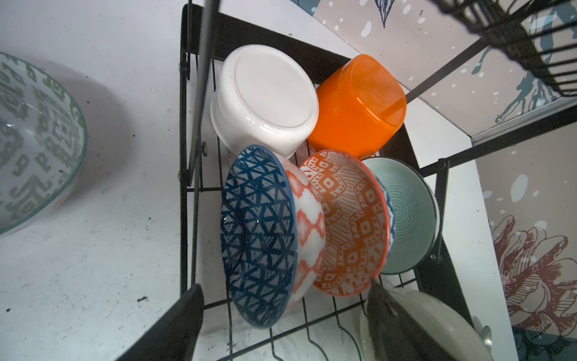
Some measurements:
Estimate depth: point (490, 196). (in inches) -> 20.8 in
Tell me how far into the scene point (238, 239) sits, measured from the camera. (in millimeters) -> 190 mm
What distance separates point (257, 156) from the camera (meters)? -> 0.156 m
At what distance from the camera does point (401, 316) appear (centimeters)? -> 7.2 cm
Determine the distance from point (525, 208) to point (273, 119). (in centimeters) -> 63.0 cm
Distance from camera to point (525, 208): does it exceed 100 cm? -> no
